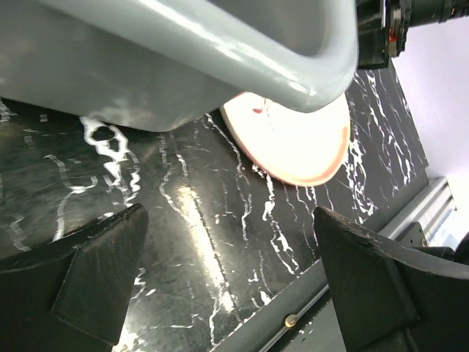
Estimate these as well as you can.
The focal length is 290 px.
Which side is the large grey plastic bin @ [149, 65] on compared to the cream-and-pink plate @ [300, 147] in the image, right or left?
left
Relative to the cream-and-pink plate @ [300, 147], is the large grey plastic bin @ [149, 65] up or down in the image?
up
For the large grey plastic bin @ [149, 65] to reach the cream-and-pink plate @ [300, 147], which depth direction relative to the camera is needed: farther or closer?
farther
